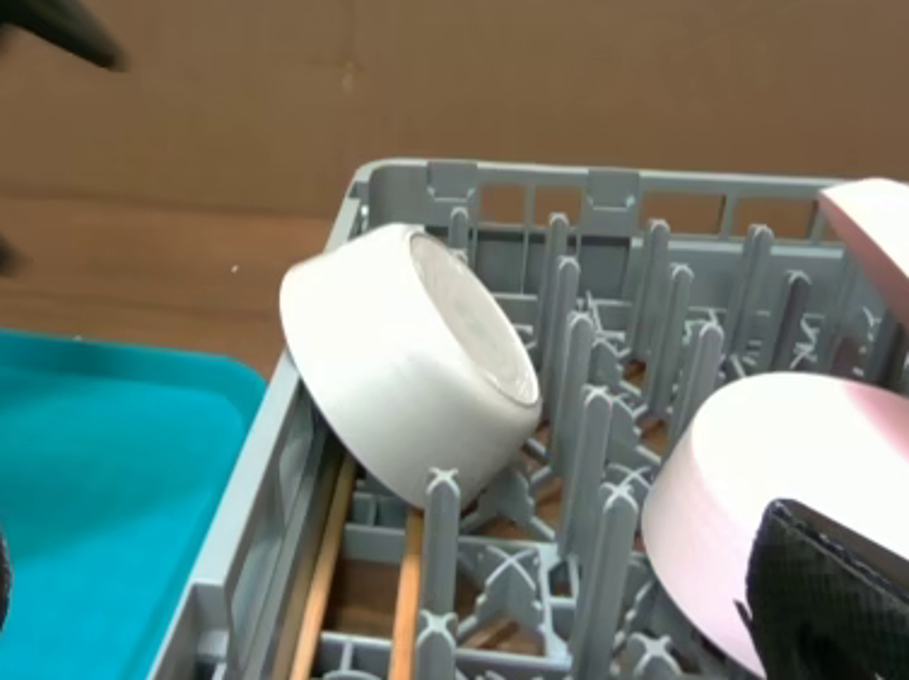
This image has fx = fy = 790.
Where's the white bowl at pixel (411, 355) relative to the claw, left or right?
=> Right
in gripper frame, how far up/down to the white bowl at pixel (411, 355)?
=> 7.2 centimetres down
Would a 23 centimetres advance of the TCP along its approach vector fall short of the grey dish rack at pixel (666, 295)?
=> Yes
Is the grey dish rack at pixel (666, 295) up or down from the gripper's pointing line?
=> Down
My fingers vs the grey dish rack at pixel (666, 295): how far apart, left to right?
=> 15.0 centimetres right
